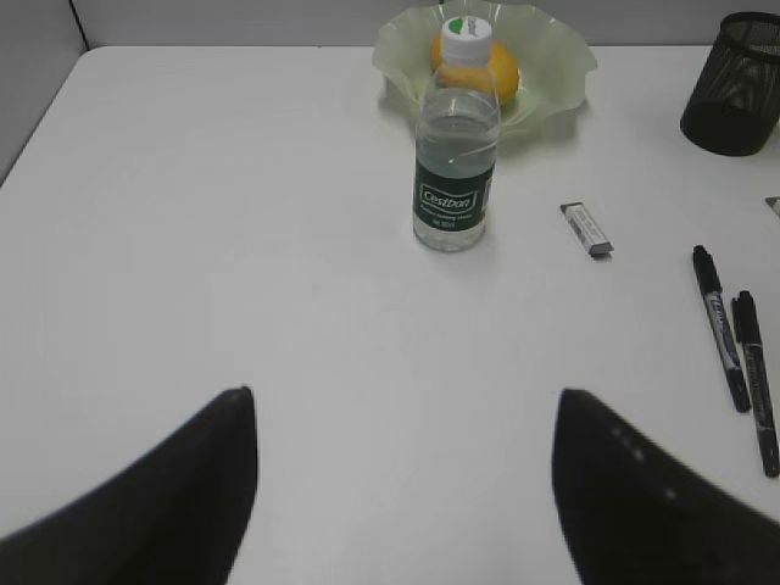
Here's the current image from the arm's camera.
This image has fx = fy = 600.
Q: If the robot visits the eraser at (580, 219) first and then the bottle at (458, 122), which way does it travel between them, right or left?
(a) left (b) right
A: a
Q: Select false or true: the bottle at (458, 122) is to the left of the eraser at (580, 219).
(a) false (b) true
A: b
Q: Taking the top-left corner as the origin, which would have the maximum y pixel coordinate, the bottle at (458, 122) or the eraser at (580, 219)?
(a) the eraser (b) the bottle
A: a
